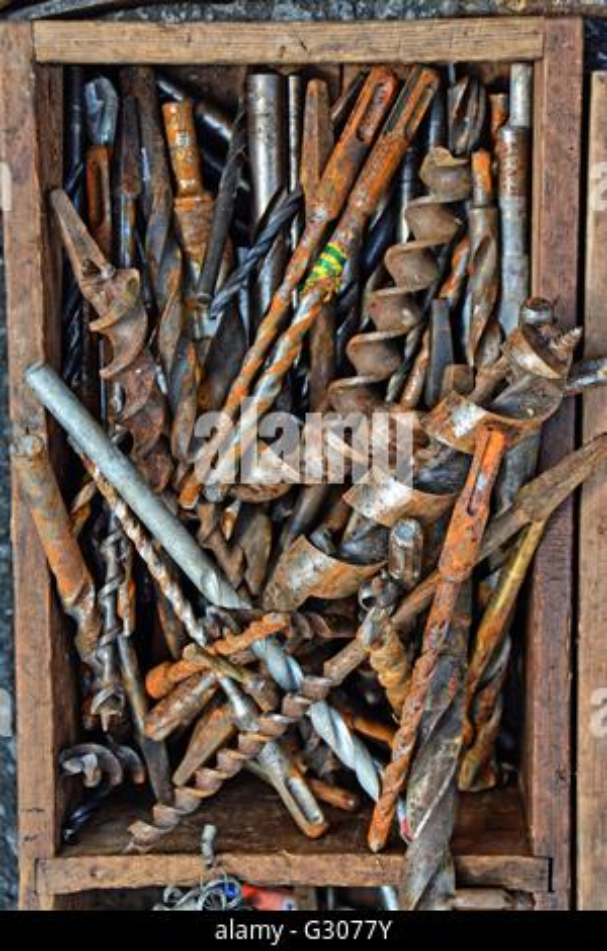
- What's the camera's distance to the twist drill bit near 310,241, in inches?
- about 38.1 inches
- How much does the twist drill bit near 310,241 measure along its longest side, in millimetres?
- about 235 millimetres
